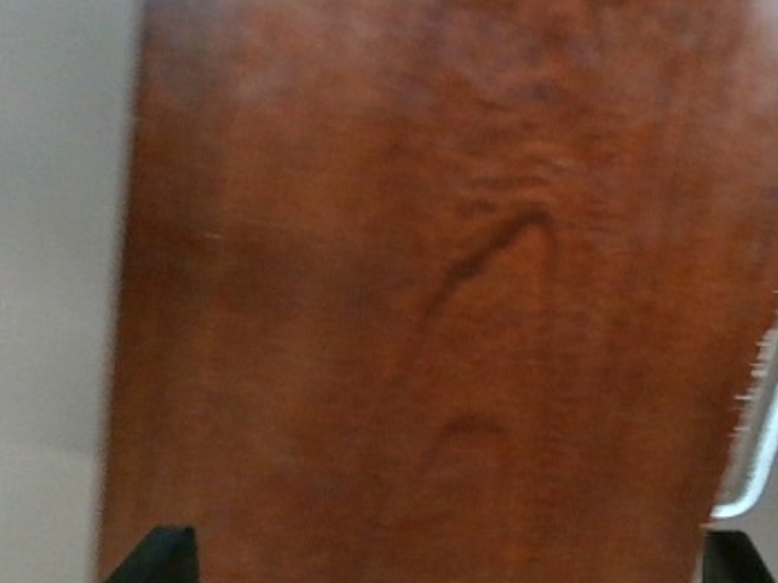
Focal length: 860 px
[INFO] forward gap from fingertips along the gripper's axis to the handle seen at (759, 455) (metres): 0.40
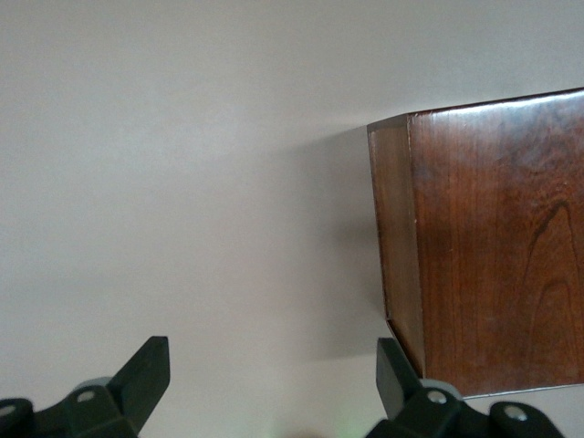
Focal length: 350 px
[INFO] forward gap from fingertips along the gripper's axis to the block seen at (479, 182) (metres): 0.22
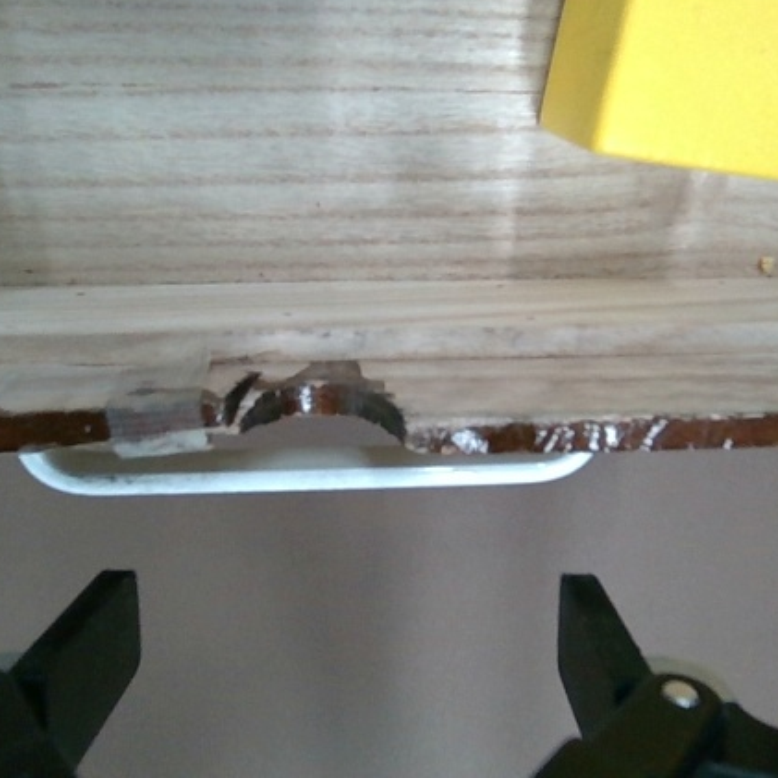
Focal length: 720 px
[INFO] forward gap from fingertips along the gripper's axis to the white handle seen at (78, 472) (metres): 0.07
